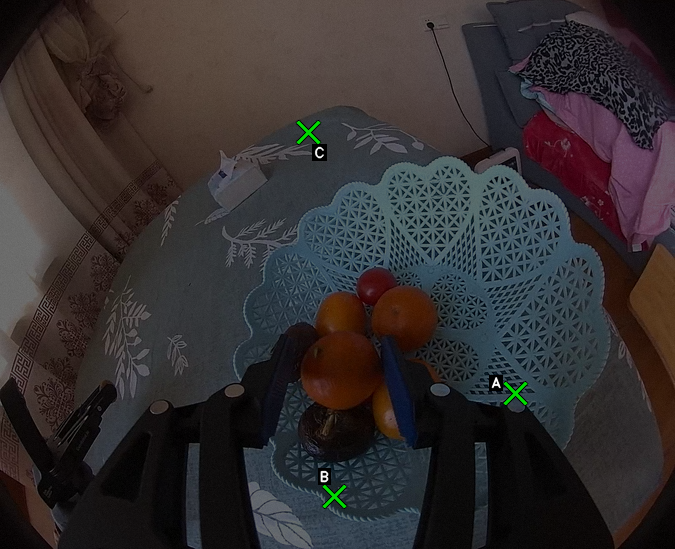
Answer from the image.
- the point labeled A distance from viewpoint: 97 mm.
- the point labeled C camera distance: 495 mm.
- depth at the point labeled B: 84 mm.
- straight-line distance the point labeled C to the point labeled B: 582 mm.
